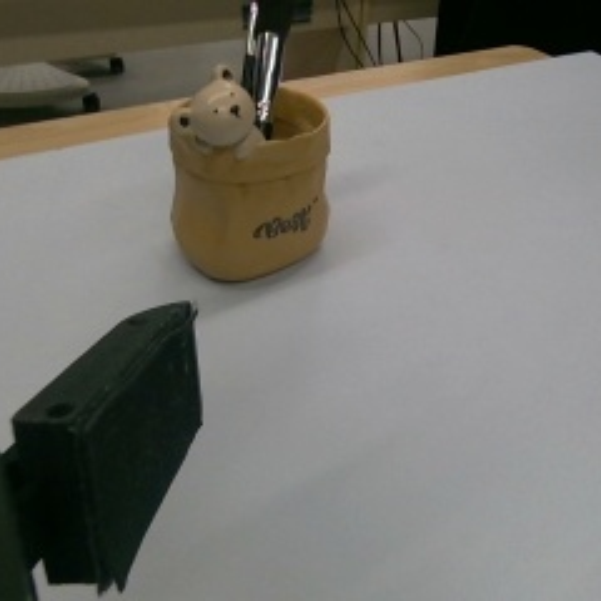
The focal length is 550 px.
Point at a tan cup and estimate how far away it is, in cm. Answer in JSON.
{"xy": [251, 206], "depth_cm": 25.8}
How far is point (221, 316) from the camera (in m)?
0.269
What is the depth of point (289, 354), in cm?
25.5
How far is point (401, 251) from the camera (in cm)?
32.2
